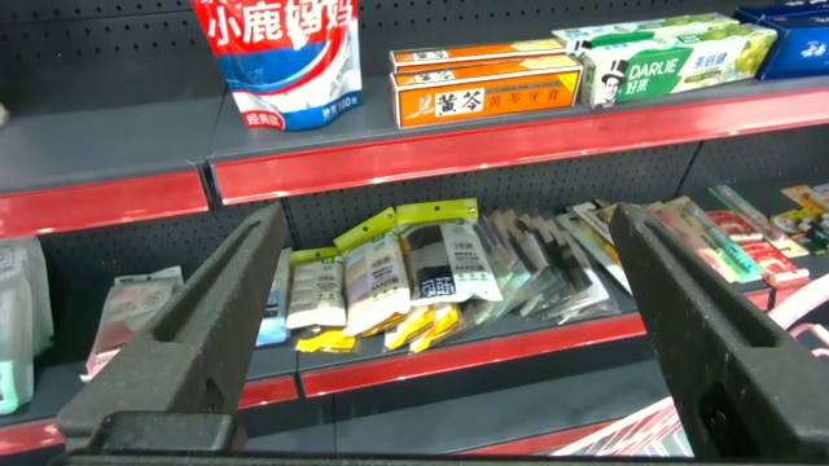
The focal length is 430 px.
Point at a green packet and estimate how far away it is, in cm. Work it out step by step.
Position in the image: (652, 69)
Edges: (674, 37), (682, 91)
Apparent size = sqrt((682 - 674)^2 + (91 - 37)^2) = 55 px
Physical size ≈ 6.0 cm
Depth = focal length * physical size / apparent size = 430 * 6.0 / 55 = 46.9 cm
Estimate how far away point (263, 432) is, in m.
0.988
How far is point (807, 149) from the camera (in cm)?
101.9
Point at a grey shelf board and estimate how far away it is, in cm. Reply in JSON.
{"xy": [113, 117], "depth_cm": 48.7}
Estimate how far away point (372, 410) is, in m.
1.027
